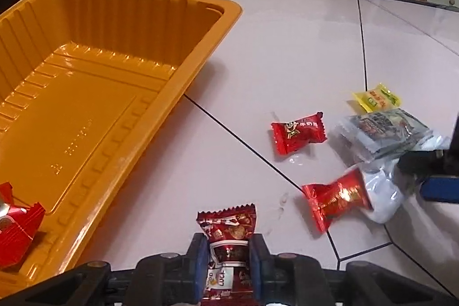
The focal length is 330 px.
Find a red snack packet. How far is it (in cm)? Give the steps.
Position in the image: (290, 137)
Edges: (274, 140), (323, 128)
Apparent span = sqrt((323 - 274)^2 + (140 - 128)^2) = 50 px
True span: about 3.7 cm
Depth = focal length * true span / apparent span = 330 * 3.7 / 50 = 24.4 cm
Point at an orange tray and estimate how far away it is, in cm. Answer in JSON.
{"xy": [61, 92], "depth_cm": 26.4}
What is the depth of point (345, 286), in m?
0.091
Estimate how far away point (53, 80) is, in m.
0.274
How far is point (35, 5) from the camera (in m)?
0.259
